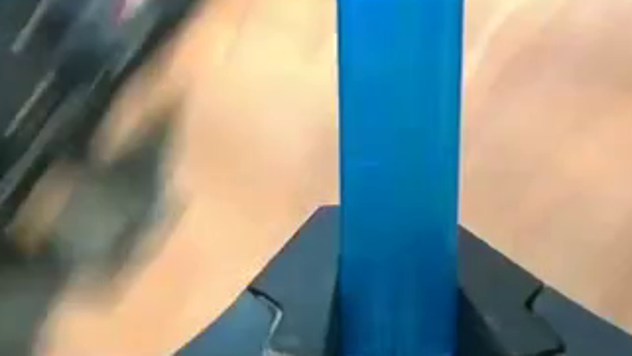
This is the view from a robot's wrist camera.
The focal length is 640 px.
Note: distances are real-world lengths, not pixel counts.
The spot at (562, 50) and the spot at (156, 297) sit about 33.0 cm from each other.
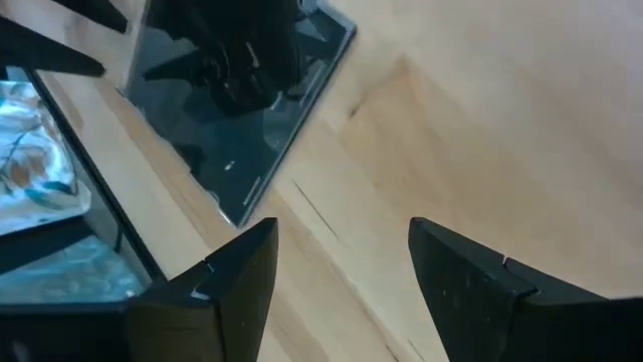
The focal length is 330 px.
The spot at (323, 344) and the spot at (285, 325) sit about 2.5 cm from each other.
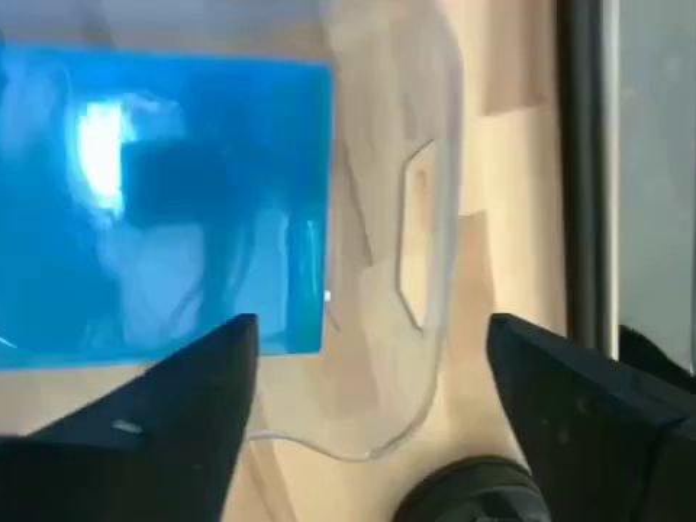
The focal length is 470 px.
The spot at (402, 273) and the spot at (371, 273) sit about 2.0 cm from each other.
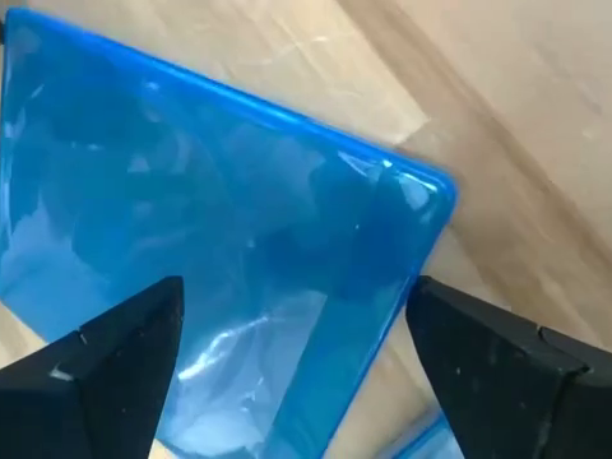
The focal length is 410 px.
The spot at (31, 68) and the spot at (573, 130) sit about 16.6 cm from each other.
